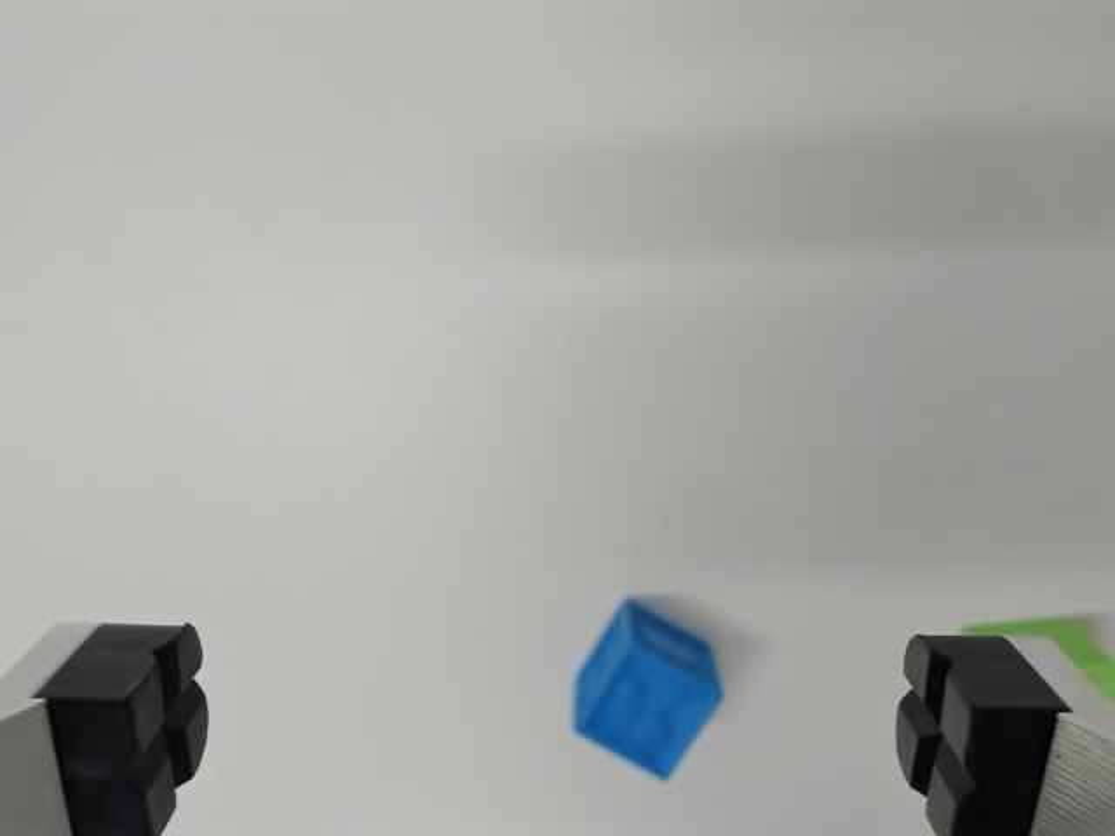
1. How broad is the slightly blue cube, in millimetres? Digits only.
67
